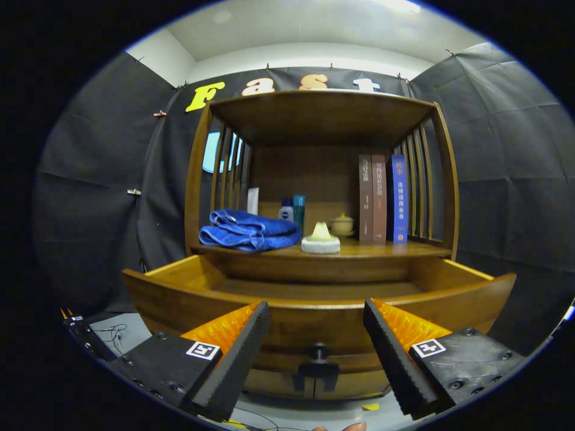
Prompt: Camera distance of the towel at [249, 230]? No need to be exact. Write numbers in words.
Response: thirty-eight centimetres

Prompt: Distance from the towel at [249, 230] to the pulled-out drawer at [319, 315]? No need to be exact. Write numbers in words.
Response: twenty-six centimetres

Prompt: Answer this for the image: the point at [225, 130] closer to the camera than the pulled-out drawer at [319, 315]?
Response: no

